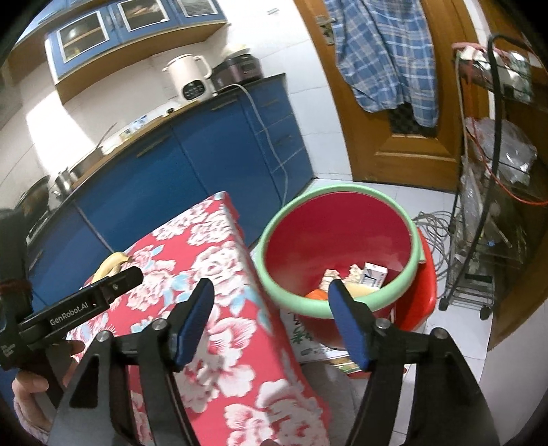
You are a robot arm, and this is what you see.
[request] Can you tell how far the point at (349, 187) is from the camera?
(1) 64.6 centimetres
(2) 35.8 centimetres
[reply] (2) 35.8 centimetres
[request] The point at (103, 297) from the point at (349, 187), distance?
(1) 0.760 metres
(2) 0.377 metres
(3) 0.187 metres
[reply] (2) 0.377 metres
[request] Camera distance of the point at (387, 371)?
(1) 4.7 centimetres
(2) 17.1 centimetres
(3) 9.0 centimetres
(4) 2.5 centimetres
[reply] (1) 4.7 centimetres
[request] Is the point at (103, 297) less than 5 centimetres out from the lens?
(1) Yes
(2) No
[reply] (2) No
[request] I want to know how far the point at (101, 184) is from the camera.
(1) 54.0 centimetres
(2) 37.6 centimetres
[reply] (1) 54.0 centimetres
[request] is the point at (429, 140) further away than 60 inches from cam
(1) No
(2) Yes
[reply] (1) No
